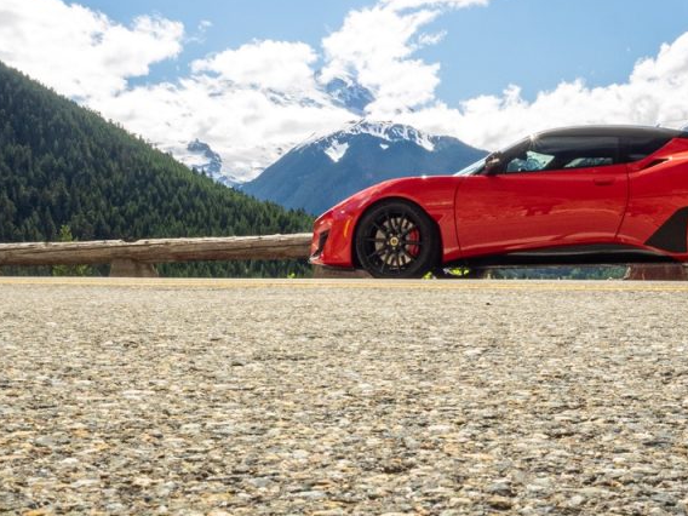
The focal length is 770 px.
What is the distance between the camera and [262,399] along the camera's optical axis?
7.74 ft

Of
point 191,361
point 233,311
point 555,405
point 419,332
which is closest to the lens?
point 555,405

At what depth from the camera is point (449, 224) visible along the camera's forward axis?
732 centimetres

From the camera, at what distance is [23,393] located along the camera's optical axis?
2.44 m

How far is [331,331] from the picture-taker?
3639mm

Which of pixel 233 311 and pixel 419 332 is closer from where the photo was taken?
pixel 419 332

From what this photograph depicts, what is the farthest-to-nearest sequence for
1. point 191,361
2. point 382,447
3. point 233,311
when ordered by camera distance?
point 233,311 > point 191,361 > point 382,447

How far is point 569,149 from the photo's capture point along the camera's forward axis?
7.20 m

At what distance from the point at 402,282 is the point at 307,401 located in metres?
4.17

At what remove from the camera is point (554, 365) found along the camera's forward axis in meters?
2.80

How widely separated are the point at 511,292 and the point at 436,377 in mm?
3042

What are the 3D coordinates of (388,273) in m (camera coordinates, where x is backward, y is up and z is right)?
(-7.49, -0.14, 0.43)

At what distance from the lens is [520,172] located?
726cm

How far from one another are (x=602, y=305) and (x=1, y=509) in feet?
12.3

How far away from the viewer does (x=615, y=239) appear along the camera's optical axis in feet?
22.7

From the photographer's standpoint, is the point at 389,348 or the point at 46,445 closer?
the point at 46,445

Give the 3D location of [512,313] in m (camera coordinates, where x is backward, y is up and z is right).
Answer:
(-4.29, -0.30, 0.94)

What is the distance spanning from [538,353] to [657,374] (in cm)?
51

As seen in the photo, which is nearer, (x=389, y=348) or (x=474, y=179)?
(x=389, y=348)

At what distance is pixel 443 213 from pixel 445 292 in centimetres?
194

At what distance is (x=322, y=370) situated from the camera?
277cm

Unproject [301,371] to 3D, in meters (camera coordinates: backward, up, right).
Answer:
(-2.75, -0.40, -0.15)

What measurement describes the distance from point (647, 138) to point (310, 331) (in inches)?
190
